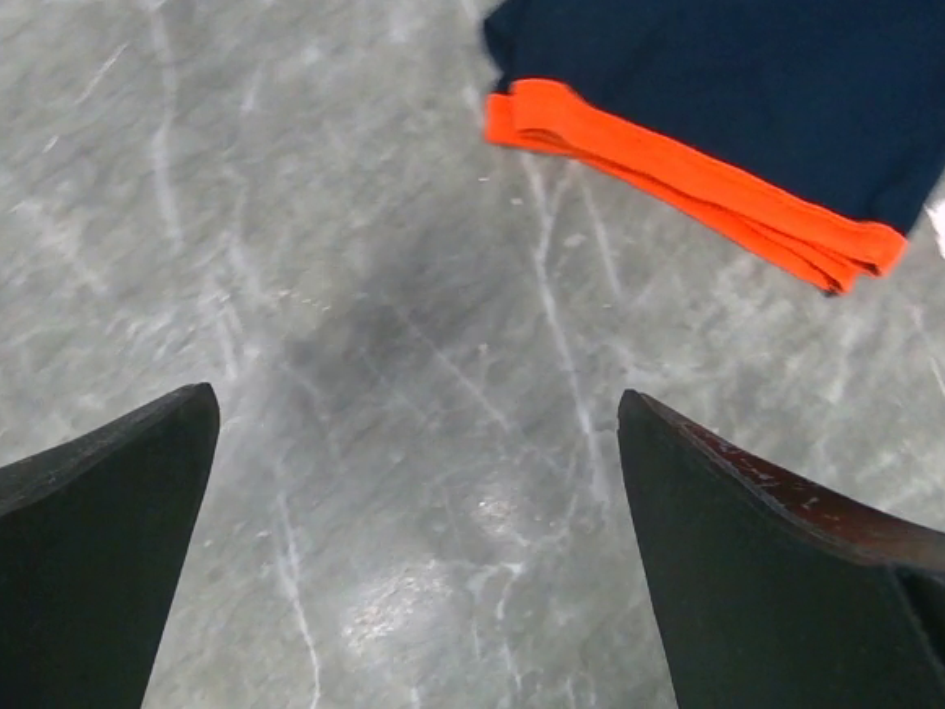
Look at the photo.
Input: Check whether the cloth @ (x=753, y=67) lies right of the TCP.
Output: Yes
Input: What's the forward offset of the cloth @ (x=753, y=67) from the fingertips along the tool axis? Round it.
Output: Approximately 19 centimeters
